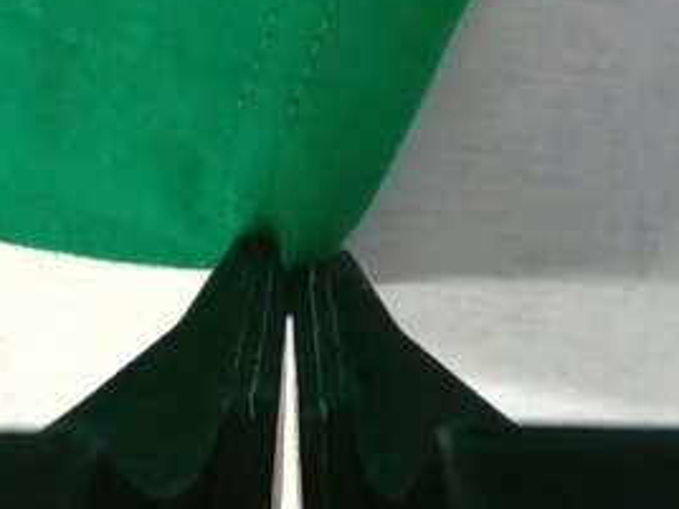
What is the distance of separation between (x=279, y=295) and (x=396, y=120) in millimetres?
27

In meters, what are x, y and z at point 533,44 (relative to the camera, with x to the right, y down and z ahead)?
(0.023, -0.024, 0.115)

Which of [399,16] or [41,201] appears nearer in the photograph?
[399,16]

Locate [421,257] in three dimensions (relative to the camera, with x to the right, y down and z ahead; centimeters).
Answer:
(1.2, 0.0, 14.8)

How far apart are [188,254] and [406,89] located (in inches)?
1.95

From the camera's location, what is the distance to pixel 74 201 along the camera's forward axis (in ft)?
0.50

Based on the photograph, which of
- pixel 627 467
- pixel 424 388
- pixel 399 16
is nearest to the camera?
pixel 627 467

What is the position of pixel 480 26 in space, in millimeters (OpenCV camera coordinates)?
(16, -26, 114)

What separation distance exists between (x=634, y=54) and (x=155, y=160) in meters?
0.07

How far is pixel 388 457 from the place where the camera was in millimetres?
73

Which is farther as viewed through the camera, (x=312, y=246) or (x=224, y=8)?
(x=312, y=246)

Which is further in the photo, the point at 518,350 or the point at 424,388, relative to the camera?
the point at 518,350

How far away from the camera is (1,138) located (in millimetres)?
144

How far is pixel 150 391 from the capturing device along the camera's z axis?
0.09 meters

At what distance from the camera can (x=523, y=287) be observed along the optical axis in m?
0.15

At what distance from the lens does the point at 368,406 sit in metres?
0.09

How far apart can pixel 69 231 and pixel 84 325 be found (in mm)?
26

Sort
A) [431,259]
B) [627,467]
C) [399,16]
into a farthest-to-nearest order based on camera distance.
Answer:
[431,259] > [399,16] > [627,467]

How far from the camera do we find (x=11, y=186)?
152 mm

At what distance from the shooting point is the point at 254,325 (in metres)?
0.11

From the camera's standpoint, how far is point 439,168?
5.24 inches

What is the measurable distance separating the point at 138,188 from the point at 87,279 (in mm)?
28

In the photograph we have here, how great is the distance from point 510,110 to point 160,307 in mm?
74
